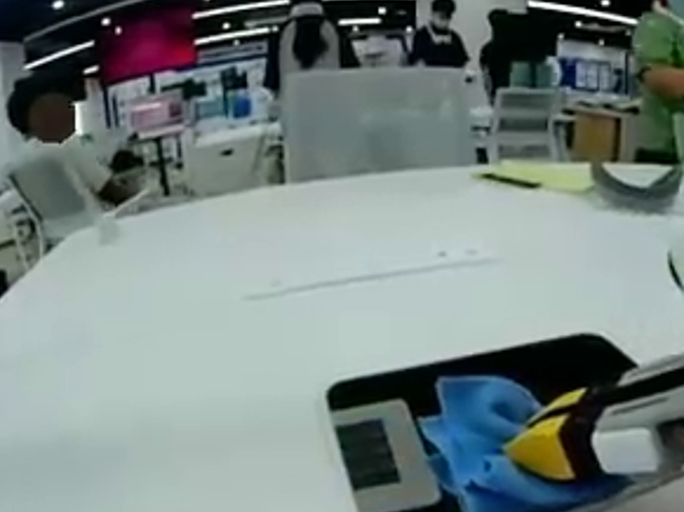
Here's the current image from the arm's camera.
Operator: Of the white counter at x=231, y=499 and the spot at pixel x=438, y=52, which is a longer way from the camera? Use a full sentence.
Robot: Of the white counter at x=231, y=499 and the spot at pixel x=438, y=52, the one farther from the camera is the spot at pixel x=438, y=52.
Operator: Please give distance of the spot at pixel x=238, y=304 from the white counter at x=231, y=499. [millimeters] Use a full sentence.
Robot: The 3D distance between the spot at pixel x=238, y=304 and the white counter at x=231, y=499 comes to 285mm.
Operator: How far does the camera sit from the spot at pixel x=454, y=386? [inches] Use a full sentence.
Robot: The spot at pixel x=454, y=386 has a depth from the camera of 10.9in.
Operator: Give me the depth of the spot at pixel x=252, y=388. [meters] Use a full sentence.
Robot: The distance from the camera to the spot at pixel x=252, y=388 is 0.374m.
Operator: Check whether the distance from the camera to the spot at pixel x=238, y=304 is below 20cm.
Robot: nope
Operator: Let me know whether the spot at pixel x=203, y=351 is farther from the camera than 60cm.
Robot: nope
